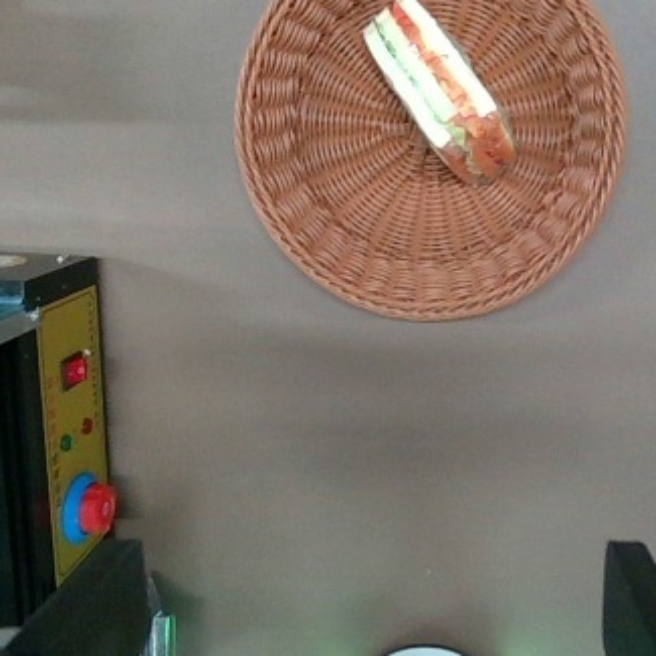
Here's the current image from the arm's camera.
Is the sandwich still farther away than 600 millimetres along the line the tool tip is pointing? no
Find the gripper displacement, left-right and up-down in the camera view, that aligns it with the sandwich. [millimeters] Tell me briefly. About 14 millimetres to the right and 136 millimetres up.
